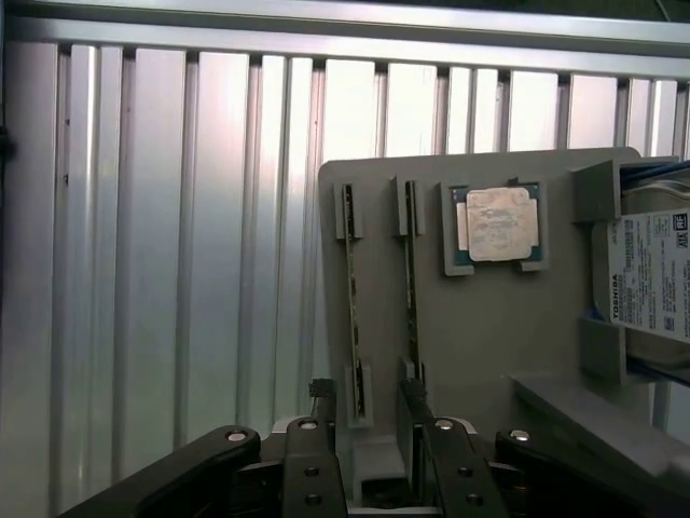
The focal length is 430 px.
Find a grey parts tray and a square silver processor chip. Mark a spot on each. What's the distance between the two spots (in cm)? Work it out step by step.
Grey parts tray: pixel (485, 323), depth ≈ 26.8 cm
Square silver processor chip: pixel (501, 213), depth ≈ 25.4 cm
Difference in the image plane ≈ 6.8 cm
Depth difference = 26.8 - 25.4 = 1.4 cm
Straight-line distance = √(difference in the image plane² + depth difference²) = √(6.8² + 1.4²) = 6.9 cm
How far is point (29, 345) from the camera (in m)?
0.267
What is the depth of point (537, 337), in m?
0.270
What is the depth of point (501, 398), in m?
0.270
